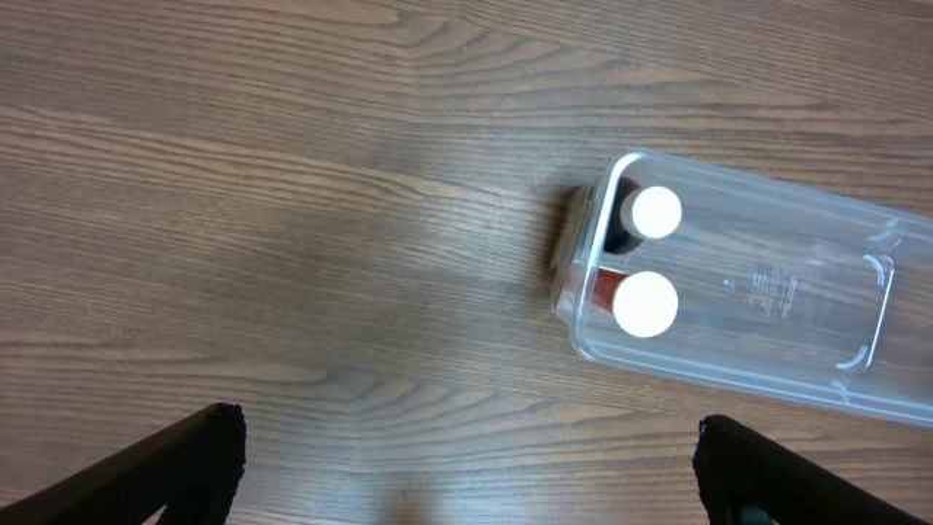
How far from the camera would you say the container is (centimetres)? 40.4 centimeters
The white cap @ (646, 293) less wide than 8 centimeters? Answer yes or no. yes
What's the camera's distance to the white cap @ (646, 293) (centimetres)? 24.6 centimeters
